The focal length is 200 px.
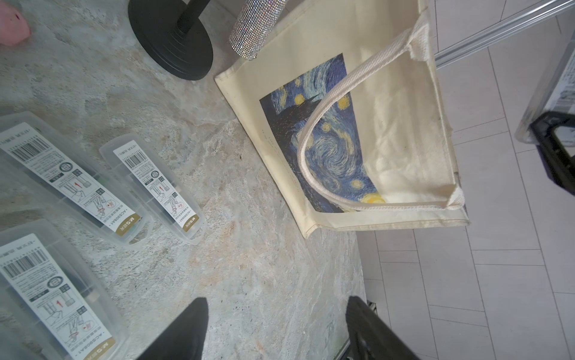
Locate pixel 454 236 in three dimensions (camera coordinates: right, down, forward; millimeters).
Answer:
(530, 133, 604)

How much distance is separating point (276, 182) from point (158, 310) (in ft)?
0.861

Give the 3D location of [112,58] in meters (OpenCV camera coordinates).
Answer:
(-0.190, -0.140, 0.228)

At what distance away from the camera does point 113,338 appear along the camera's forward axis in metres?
0.180

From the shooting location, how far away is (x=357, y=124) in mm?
250

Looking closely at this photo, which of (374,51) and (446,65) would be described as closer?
(374,51)

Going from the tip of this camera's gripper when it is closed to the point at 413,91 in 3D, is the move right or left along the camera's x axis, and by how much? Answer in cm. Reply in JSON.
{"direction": "right", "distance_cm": 13.4}

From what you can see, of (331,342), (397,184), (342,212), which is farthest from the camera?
(331,342)

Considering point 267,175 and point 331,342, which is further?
point 331,342

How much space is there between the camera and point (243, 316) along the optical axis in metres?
0.304

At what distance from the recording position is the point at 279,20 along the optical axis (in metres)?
0.254

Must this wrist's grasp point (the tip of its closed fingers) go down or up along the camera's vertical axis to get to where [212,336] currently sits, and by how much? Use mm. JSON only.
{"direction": "down", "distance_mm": 129}

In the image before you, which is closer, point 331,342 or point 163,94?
point 163,94

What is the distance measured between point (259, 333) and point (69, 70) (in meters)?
0.390

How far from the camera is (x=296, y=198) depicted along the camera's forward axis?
0.418 m

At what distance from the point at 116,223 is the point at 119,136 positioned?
0.304ft

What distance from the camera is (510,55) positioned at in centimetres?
54.5

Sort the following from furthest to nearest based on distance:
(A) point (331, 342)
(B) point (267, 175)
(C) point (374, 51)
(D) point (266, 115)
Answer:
(A) point (331, 342), (B) point (267, 175), (D) point (266, 115), (C) point (374, 51)

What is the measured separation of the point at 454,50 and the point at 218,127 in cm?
66.9

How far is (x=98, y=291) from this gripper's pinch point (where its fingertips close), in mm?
187

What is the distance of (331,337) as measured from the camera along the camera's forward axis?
1.553 ft

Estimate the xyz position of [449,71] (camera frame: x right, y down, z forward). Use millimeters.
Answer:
(527, -341, 620)

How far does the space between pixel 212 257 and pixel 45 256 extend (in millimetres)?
158

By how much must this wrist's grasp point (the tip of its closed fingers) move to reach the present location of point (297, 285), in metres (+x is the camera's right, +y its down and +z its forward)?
(0.037, 0.134, 0.318)

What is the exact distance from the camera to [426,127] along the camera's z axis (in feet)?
0.666

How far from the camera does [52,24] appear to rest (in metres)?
0.195

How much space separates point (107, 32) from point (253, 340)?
0.424 metres
